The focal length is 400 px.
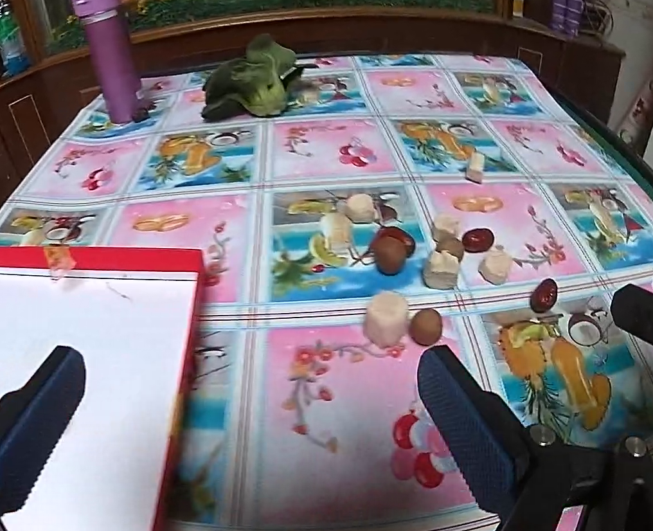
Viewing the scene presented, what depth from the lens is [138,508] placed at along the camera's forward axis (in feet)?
0.515

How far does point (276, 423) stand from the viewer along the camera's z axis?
0.667 ft

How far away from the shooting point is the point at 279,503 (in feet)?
0.563

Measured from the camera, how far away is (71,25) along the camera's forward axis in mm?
998

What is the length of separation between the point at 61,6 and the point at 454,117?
1.388 m

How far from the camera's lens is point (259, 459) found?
0.187m

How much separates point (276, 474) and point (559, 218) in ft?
1.067

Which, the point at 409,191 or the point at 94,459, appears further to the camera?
the point at 409,191

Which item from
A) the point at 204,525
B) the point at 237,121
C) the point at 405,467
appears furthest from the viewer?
the point at 237,121

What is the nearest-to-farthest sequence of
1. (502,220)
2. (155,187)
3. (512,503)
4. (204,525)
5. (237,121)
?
(512,503)
(204,525)
(502,220)
(155,187)
(237,121)

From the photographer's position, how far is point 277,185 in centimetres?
35.9

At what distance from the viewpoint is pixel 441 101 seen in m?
0.508

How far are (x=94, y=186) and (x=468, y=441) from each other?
1.385 ft

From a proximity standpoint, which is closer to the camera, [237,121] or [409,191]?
[409,191]

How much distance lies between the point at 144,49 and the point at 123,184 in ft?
3.293

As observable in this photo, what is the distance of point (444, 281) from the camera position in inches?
10.42

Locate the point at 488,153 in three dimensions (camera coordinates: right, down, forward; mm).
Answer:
(188, -120, 409)

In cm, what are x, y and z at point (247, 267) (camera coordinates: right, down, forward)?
(-5.8, 0.1, 28.8)

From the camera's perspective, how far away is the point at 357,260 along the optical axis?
29.4 cm

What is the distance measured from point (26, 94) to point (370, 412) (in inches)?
59.79

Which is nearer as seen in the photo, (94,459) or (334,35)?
(94,459)

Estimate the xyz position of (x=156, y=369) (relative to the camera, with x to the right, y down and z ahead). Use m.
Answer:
(-0.100, 0.065, 0.218)

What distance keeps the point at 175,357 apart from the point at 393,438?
5.38 inches
